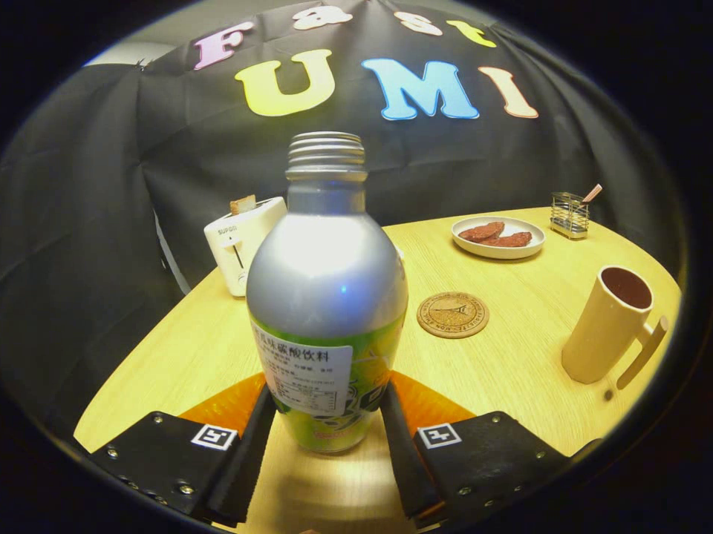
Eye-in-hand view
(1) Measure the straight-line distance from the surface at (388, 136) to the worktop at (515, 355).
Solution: 26.5 inches
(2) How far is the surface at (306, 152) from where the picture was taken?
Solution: 2.9 inches
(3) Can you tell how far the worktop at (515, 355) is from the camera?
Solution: 7.4 inches
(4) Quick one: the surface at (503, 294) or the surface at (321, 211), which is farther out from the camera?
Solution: the surface at (503, 294)
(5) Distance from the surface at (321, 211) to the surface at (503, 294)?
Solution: 11.8 inches
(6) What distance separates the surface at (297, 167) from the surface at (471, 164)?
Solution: 30.0 inches
